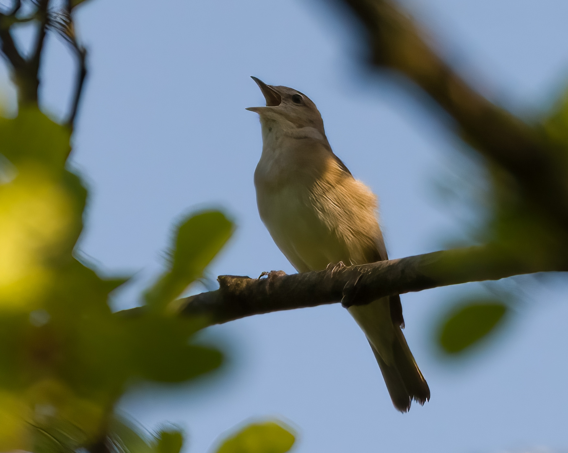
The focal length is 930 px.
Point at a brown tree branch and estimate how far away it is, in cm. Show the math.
Pixel: (356, 283)
Edge pixels: (175, 306), (566, 264)
Span in pixels = √((566 - 175)² + (306 - 264)²) = 393 px
Actual span ≈ 14.5 cm
Distance = focal length · actual span / span in pixels = 930 · 14.5 / 393 = 34.3 cm
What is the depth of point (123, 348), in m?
0.203
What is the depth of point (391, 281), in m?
0.335
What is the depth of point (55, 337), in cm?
20.5
